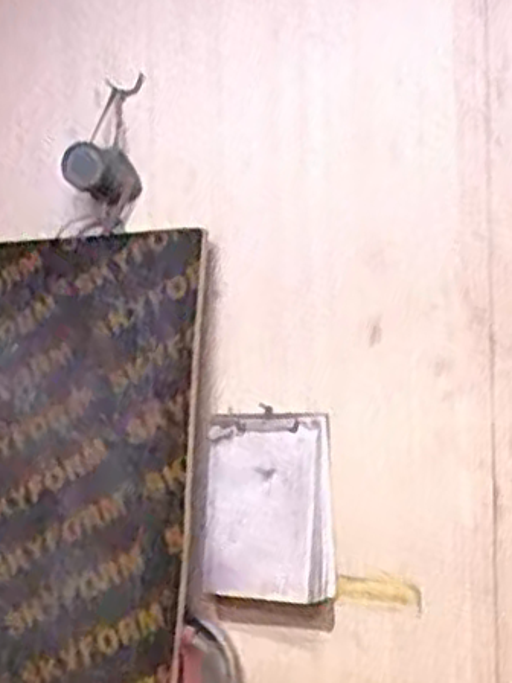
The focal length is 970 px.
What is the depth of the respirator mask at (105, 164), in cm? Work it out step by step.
Endpoints: (107, 82), (99, 233)
Actual span ≈ 28.9 cm
Span in the image = √((107 - 99)² + (233 - 82)²) = 151 px
Distance = focal length × actual span / span in the image = 970 × 28.9 / 151 = 185.6 cm
